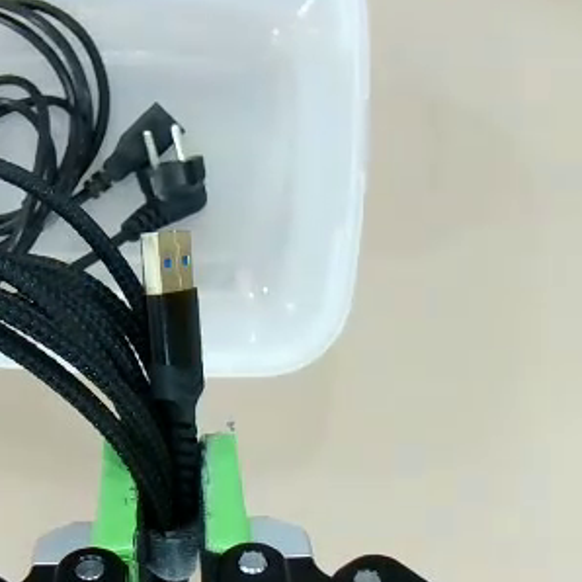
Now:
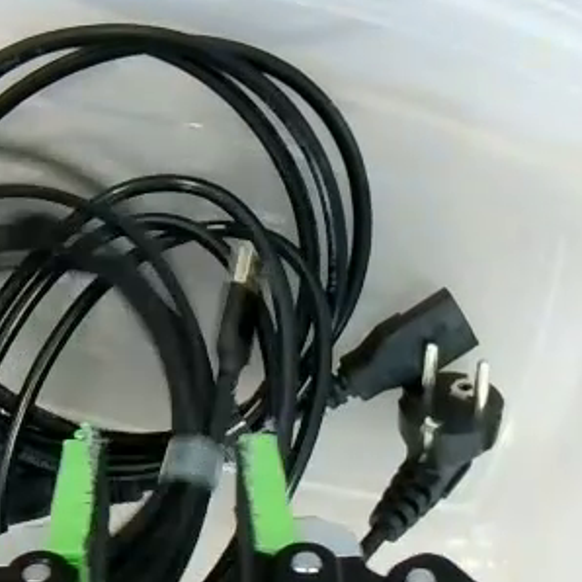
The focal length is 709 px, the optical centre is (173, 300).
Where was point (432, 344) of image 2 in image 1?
[147, 131]
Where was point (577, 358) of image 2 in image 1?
[278, 146]
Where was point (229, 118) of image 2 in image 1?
[18, 40]
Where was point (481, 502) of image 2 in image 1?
[243, 267]
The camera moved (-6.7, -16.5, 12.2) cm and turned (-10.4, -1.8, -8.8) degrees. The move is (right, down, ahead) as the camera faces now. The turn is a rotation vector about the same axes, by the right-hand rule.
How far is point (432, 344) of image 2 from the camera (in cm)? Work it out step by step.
In image 1: (147, 131)
Lens distortion: too large to triangulate
Depth ≈ 21.9 cm
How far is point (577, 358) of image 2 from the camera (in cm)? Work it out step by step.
In image 1: (278, 146)
Lens distortion: too large to triangulate
Depth ≈ 24.2 cm
